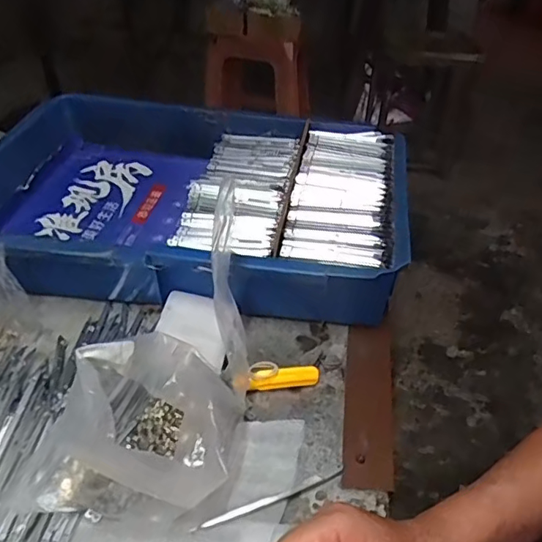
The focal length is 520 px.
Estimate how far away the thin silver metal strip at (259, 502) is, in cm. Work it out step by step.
Endpoints: (191, 531), (343, 470)
Real size ≈ 11.1 cm
Size in pixels = √((343 − 191)² + (531 − 470)²) = 164 px
Distance from the camera = focal length × real size / size in pixels = 520 × 11.1 / 164 = 35.2 cm
